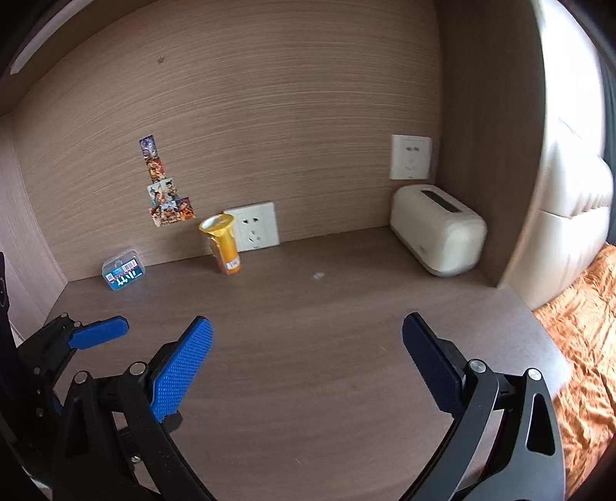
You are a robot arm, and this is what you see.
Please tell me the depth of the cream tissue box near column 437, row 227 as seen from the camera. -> 30.2 cm
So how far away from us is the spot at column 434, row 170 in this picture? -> 40.1 cm
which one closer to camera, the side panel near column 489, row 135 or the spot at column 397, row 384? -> the spot at column 397, row 384
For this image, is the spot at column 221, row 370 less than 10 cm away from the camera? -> no
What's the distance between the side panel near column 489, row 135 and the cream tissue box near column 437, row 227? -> 17.8 cm
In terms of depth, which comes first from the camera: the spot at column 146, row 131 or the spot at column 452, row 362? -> the spot at column 452, row 362
